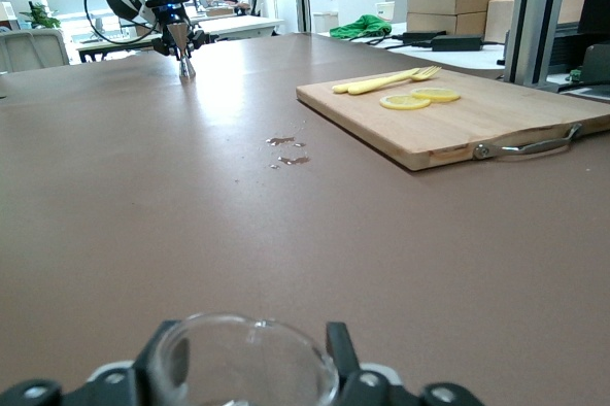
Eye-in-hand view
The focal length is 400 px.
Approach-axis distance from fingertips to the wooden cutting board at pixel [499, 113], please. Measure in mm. Around 253 mm
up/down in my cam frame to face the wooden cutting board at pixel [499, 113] Up
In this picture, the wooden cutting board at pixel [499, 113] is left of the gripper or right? Right
